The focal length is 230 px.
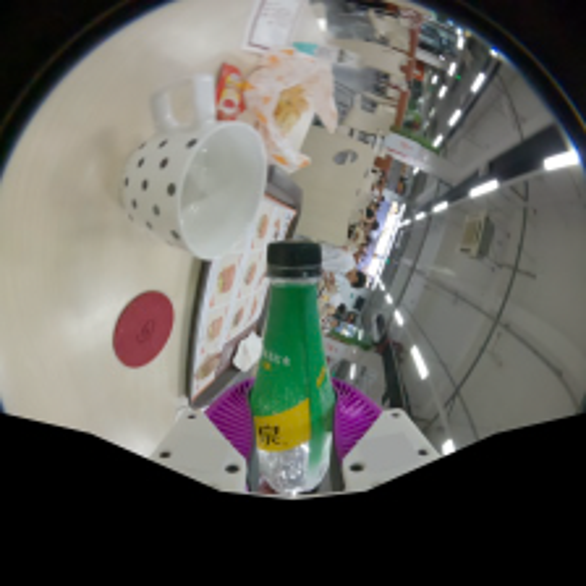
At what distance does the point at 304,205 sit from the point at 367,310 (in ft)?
25.390

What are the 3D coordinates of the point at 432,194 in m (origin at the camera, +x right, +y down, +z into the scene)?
(4.423, -3.093, 5.816)

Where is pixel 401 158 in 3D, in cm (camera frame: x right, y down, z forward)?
(286.9, -357.5, 484.3)

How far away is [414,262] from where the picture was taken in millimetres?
6681

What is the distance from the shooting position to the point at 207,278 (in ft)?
0.876

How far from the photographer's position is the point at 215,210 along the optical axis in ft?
0.527

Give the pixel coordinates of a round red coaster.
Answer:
(145, 328)

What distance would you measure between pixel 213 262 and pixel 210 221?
0.385 feet

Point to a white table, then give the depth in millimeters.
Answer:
(145, 289), 182 millimeters

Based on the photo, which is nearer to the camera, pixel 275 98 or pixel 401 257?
pixel 275 98

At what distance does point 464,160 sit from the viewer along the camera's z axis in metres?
3.914

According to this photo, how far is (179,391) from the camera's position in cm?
30.5

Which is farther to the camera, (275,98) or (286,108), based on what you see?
(286,108)

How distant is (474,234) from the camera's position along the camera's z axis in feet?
9.856

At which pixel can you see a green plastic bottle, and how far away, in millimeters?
[291, 354], 95 millimeters

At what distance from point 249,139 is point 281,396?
0.159m

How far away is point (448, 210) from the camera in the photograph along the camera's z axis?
4.974m

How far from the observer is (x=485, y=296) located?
2.967m

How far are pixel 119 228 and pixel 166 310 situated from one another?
4.55 inches

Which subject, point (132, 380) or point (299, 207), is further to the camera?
point (299, 207)
